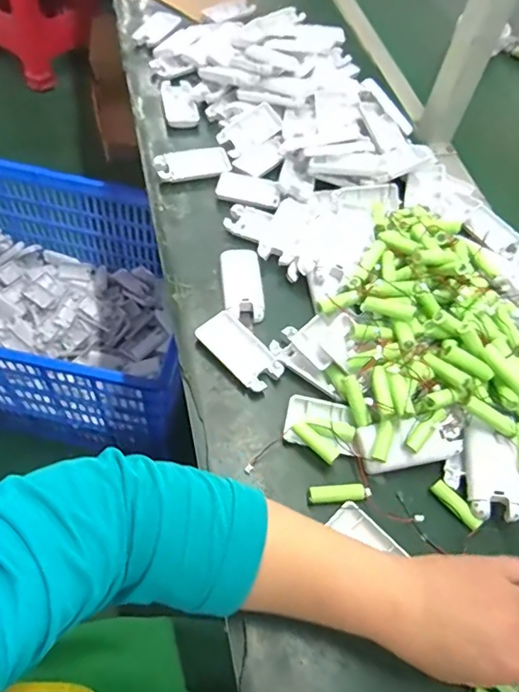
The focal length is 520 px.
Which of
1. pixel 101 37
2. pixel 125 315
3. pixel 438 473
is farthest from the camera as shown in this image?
pixel 101 37

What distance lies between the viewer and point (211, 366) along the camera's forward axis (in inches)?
21.10

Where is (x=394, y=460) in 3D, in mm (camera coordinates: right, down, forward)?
(124, 105, 479)

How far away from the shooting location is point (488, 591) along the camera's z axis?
0.360 meters

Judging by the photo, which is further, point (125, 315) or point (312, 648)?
point (125, 315)

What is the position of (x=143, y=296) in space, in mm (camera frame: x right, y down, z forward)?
(-301, -128, 1334)

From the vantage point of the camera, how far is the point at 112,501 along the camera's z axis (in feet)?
1.057

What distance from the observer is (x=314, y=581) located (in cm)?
34.1

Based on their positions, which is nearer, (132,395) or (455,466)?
(455,466)

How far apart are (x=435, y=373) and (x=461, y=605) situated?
0.214 metres

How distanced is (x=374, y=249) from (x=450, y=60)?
0.305m

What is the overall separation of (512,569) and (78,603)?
30.0cm

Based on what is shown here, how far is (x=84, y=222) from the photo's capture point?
1.263 meters

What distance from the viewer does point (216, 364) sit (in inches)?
21.24

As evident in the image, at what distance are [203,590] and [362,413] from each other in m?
0.223

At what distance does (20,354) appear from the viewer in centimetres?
93.5

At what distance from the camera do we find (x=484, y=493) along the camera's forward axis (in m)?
0.464

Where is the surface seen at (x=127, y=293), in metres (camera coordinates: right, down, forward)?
(-0.344, -0.137, 1.335)

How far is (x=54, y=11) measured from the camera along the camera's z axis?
6.169 feet

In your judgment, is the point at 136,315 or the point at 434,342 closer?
the point at 434,342

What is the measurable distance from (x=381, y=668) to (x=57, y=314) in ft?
3.683

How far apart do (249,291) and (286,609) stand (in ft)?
1.099

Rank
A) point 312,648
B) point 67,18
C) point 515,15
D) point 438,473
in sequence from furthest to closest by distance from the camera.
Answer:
point 67,18, point 515,15, point 438,473, point 312,648
